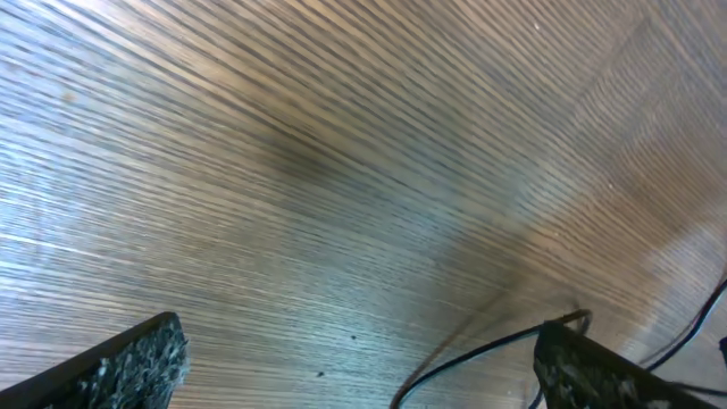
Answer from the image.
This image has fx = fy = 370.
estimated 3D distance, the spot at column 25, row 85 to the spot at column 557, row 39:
154 mm
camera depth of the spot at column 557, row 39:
127 mm
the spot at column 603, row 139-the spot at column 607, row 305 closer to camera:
the spot at column 603, row 139
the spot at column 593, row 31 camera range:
130 mm
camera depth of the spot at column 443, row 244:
148 mm
